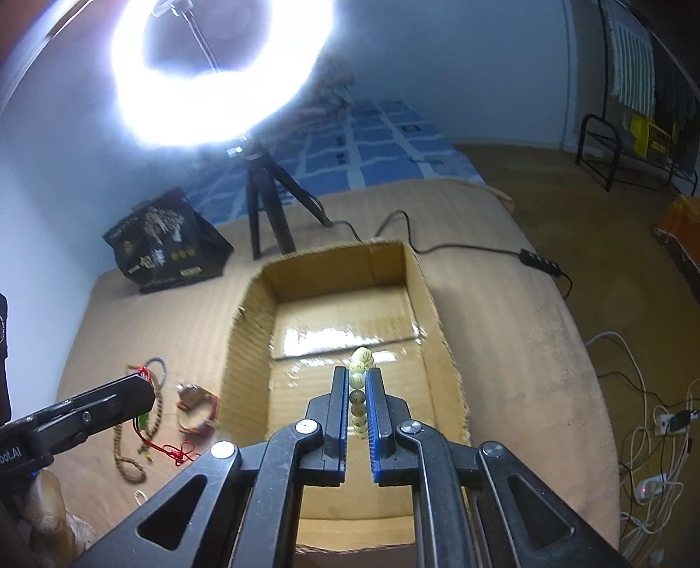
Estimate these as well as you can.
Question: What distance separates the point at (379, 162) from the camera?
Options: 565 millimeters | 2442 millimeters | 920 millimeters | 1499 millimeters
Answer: 565 millimeters

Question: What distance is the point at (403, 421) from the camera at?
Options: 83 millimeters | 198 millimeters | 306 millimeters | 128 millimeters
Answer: 83 millimeters

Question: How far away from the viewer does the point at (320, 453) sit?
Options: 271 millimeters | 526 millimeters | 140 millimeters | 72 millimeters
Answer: 72 millimeters

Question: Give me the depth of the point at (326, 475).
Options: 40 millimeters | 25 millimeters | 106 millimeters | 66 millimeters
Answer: 66 millimeters

